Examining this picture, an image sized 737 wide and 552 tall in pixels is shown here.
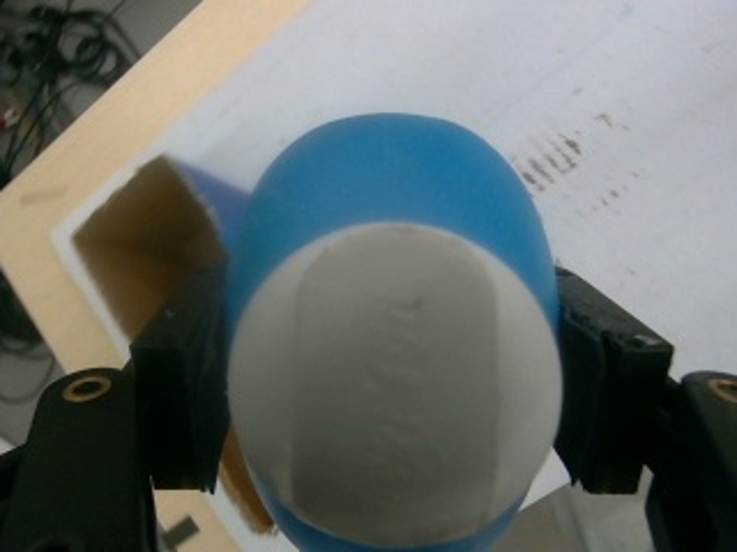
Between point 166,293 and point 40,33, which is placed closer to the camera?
point 166,293

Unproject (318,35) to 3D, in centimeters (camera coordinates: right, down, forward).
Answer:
(-4.9, -23.4, 48.1)

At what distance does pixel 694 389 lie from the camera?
0.245 feet

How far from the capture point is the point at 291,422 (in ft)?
0.22

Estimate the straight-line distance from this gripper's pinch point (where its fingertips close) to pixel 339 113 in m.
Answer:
0.40

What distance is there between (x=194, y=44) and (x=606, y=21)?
0.40 metres

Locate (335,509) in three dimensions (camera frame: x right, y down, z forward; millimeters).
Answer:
(-5, 32, 67)

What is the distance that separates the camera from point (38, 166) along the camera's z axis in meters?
0.55

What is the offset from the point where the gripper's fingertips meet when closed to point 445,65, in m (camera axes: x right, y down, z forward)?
(0.070, -0.201, 0.351)

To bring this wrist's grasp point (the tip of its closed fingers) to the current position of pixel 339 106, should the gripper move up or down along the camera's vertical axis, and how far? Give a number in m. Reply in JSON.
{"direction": "up", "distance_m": 0.170}

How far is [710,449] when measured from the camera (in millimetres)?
65

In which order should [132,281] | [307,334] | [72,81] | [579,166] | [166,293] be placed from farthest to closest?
[72,81] > [579,166] > [166,293] > [132,281] > [307,334]

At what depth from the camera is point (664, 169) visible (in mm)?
441

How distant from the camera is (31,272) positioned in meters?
0.55

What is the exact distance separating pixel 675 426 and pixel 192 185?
32.2 centimetres

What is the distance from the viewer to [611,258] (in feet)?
1.47

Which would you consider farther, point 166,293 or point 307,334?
point 166,293

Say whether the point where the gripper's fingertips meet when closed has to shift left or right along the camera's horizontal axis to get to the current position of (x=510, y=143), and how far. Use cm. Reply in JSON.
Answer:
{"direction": "right", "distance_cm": 12.5}

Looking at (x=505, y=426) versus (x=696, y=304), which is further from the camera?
(x=696, y=304)

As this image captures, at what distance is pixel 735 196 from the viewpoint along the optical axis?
434mm

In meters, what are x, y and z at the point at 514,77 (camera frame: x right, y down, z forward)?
(0.129, -0.178, 0.456)

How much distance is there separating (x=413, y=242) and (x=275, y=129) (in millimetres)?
454

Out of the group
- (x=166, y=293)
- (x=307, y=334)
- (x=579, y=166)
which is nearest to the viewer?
(x=307, y=334)

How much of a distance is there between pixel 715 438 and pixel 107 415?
78 millimetres

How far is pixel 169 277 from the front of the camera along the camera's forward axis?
442 millimetres

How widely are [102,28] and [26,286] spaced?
101.8cm

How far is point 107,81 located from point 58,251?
924mm
